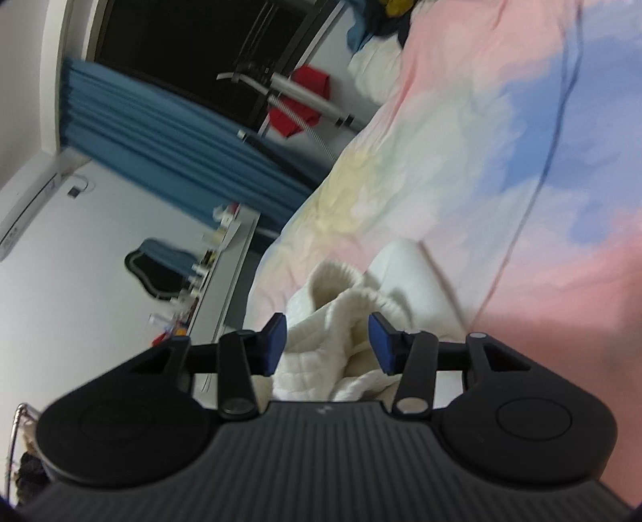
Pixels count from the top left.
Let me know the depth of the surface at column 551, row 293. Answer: Roughly 0.16 m.
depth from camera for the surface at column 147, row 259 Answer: Roughly 1.82 m.
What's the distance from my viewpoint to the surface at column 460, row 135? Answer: Roughly 0.31 m.
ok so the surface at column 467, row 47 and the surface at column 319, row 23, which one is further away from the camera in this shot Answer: The surface at column 319, row 23.
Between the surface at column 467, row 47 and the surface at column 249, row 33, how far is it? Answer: Roughly 1.62 m.
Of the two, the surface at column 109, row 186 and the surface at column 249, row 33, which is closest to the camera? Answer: The surface at column 249, row 33.
